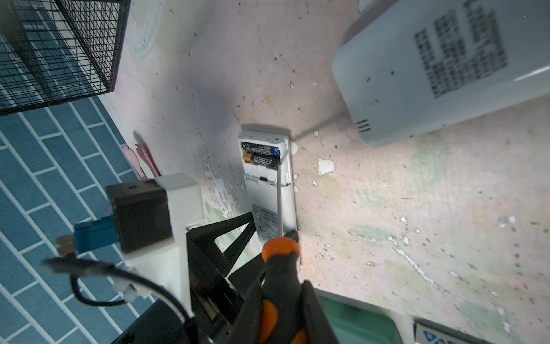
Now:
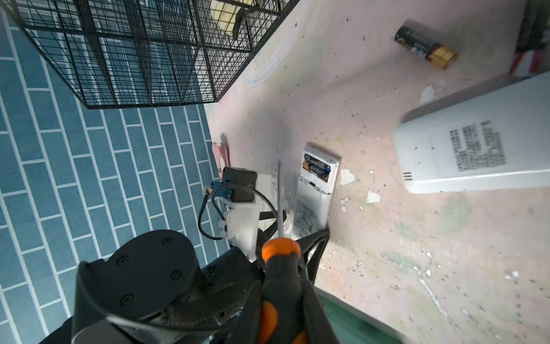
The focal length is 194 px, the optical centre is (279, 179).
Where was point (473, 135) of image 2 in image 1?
[453, 30]
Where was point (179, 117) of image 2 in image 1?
[69, 124]
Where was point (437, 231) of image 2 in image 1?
[410, 189]
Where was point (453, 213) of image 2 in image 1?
[427, 161]
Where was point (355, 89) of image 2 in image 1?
[269, 16]
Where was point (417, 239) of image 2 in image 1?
[387, 204]
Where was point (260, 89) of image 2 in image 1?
[153, 56]
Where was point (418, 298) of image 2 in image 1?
[399, 270]
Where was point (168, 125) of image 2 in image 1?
[55, 137]
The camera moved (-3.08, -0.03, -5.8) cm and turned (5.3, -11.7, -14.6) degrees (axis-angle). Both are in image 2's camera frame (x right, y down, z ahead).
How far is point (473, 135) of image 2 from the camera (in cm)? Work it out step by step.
Same point in image 1: (453, 30)
Lens distortion: small, but non-square pixels can throw off triangulation
Depth by eye ≈ 11.6 cm
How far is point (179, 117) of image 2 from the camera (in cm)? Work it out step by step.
Same point in image 1: (69, 124)
Lens distortion: small
Corrected for the turn = (69, 124) rotated by (-5.3, 11.7, 14.6) degrees = (158, 113)
Shift in x = 158 - 179 = -21 px
Pixels from centre = 158 - 279 = -121 px
Depth = (focal length * move right - pixels from centre * move ahead) / shift = (194 * (-3.08) - (-121) * (-5.8)) / (-21) = (-597.52 - 701.8) / (-21) = -1299.32 / (-21) = 61.9 cm
